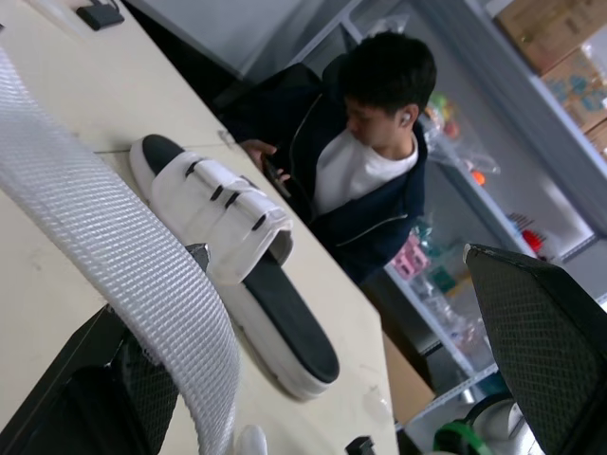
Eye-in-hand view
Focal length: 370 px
Depth ordering question: the seated person at (x=359, y=162) in front of the strap at (x=122, y=257) relative to the camera? Reply YES or NO.
NO.
Need depth of point (x=265, y=380) from the camera. (Unit: cm) Tell me briefly.
The image puts point (x=265, y=380) at a depth of 28.1cm.
How long would a straight line from the strap at (x=122, y=257) to the seated person at (x=359, y=162) be? (Unit: cm) Use a full sentence.
As the crow flies, the strap at (x=122, y=257) to the seated person at (x=359, y=162) is 89.7cm.
